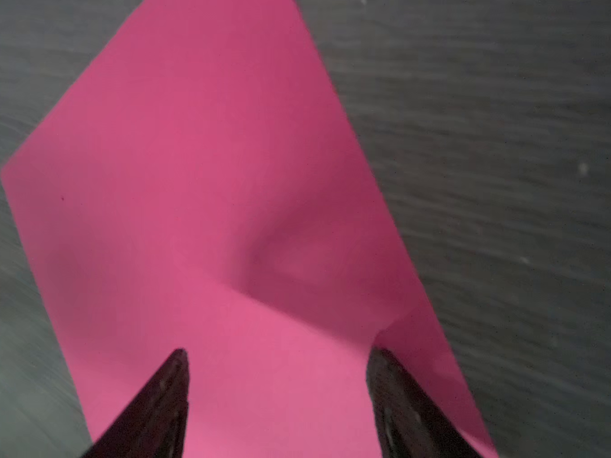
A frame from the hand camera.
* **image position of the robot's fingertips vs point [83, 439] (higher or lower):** higher
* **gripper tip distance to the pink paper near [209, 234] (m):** 0.052
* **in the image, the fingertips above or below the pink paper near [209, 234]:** below
